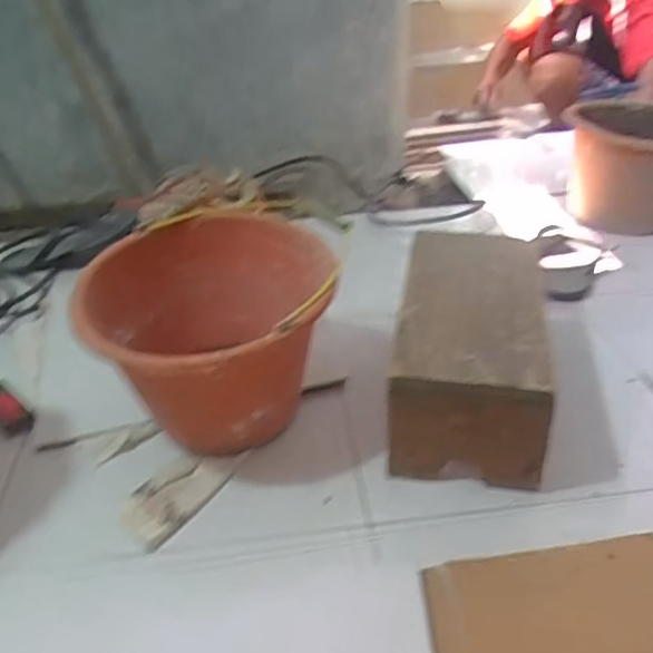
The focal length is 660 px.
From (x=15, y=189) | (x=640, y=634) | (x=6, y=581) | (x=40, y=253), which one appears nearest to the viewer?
(x=640, y=634)

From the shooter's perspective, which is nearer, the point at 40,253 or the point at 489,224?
the point at 40,253

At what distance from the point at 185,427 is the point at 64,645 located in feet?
0.78

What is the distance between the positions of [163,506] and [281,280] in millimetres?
309

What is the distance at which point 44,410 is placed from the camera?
86.4 centimetres

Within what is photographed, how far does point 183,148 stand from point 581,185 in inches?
37.48

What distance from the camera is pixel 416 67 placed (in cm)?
258.7

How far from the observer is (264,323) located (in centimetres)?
86.8

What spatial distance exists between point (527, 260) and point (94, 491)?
62.1 cm

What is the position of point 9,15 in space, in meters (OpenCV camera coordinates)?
(-0.632, -0.620, 1.317)

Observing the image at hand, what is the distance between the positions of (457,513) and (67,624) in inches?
16.00

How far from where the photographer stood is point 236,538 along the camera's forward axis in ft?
2.25

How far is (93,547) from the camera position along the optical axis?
0.68 metres

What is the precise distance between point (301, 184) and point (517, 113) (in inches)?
52.66

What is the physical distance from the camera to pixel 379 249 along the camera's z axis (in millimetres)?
1223

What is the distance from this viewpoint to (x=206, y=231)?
83.1cm

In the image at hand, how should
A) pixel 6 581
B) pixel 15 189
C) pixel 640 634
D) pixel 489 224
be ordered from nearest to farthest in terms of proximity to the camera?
pixel 640 634
pixel 6 581
pixel 489 224
pixel 15 189

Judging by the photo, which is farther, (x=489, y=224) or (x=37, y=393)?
(x=489, y=224)

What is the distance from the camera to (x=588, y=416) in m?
0.84

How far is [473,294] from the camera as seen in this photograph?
31.30 inches

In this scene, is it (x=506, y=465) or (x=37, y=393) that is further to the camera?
(x=37, y=393)

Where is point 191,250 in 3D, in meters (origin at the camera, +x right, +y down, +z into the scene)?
(-0.172, -0.097, 0.838)

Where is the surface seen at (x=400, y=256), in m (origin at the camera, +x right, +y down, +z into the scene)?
(0.137, -0.129, 1.222)
